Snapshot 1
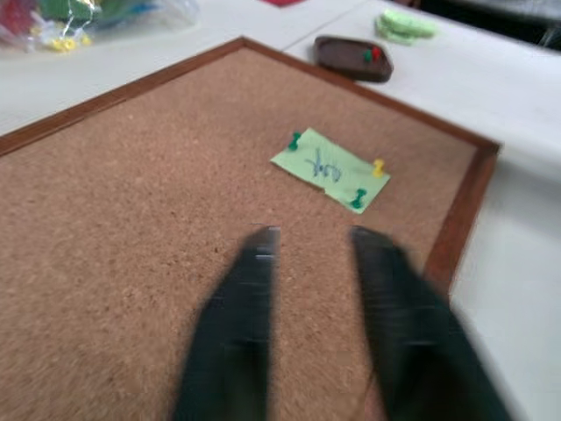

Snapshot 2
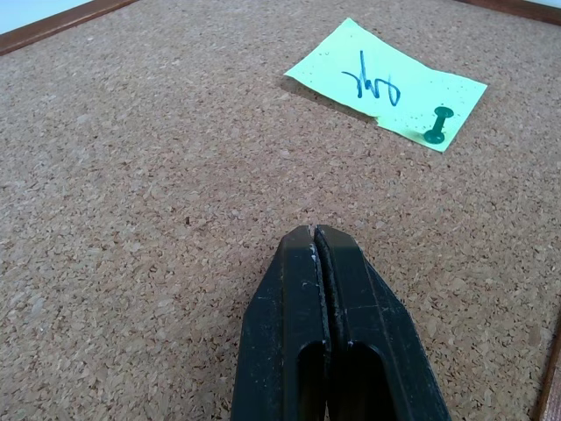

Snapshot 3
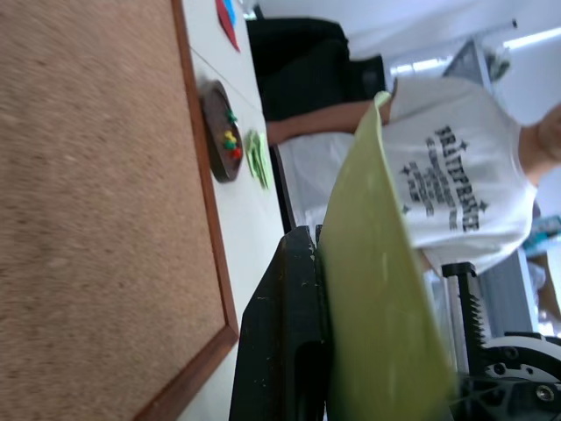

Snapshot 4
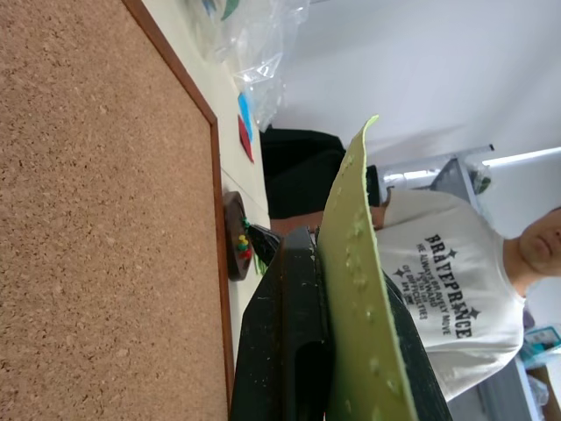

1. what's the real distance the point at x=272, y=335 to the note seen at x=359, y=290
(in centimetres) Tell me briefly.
1.7 cm or so.
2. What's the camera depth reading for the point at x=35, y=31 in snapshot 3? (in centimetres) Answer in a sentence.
The camera is 13.3 cm from the point at x=35, y=31 in snapshot 3.
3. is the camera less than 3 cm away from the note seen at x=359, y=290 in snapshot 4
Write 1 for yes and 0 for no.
0
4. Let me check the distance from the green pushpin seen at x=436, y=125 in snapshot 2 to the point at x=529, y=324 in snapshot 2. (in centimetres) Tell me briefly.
Close to 7.9 cm.
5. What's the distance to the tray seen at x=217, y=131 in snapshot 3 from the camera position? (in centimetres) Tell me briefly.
About 33.6 cm.
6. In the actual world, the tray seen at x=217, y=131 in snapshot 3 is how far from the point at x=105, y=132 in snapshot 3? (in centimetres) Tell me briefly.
About 17.8 cm.
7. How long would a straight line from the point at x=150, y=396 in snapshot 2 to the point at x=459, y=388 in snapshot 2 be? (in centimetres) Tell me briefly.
Approximately 7.6 cm.
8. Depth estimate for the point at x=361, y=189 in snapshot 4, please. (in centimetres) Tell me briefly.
Somewhere near 6.5 cm.
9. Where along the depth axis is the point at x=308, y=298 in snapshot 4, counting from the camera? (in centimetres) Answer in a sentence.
The depth is 6.5 cm.
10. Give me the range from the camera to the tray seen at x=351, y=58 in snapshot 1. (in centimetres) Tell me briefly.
Roughly 40.8 cm.
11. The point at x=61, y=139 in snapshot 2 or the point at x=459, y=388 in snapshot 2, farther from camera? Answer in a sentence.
I think the point at x=61, y=139 in snapshot 2.
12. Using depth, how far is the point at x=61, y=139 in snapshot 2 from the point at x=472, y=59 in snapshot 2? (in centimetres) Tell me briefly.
Around 19.9 cm.
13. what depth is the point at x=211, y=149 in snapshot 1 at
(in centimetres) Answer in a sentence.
That's 25.9 cm.
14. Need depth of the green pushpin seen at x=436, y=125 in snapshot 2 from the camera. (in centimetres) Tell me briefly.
Roughly 13.8 cm from the viewpoint.
